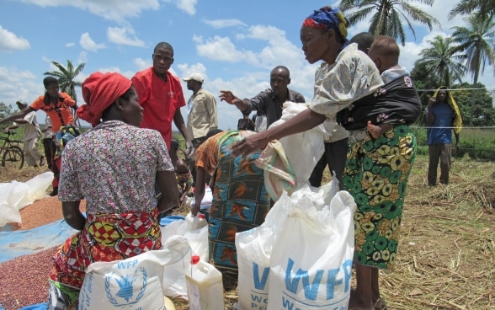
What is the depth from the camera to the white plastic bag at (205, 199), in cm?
346.1
